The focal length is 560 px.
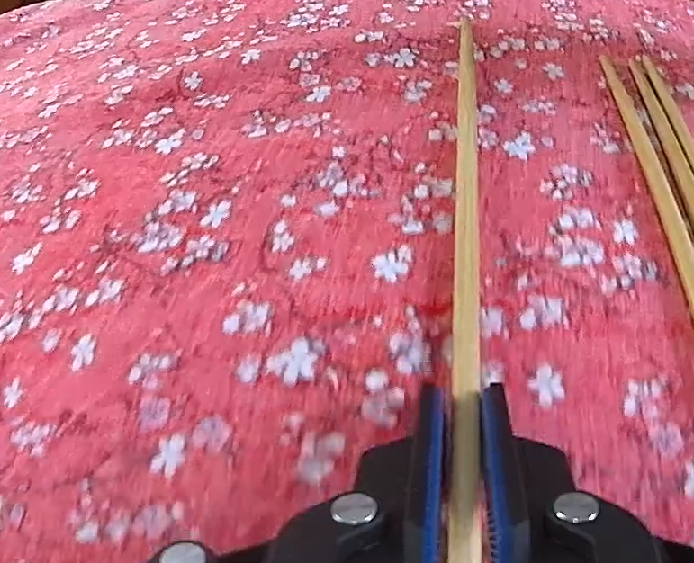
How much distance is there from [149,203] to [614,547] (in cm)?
16.7

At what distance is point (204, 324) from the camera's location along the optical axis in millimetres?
147

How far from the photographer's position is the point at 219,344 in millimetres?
142

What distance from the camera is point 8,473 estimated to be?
123 millimetres

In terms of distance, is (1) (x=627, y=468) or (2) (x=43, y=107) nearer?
(1) (x=627, y=468)

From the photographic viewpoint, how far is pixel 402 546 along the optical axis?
0.233 ft

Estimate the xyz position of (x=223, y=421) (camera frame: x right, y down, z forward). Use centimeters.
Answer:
(-3.1, 3.3, 12.9)

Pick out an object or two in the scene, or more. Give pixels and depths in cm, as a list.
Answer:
- red floral cloth (103,267): 16.3 cm

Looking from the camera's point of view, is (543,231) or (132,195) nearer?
(543,231)

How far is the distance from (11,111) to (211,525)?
0.230 meters

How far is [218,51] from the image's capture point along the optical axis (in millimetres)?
233

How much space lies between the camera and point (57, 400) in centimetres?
13.6

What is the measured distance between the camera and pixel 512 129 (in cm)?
18.5

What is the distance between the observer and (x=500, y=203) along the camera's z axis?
0.163 meters

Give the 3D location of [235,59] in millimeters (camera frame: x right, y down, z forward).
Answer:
(-52, -96, 227)

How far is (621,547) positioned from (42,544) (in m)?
0.127

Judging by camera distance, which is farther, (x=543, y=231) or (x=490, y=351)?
(x=543, y=231)

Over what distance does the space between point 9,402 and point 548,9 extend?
0.935 ft
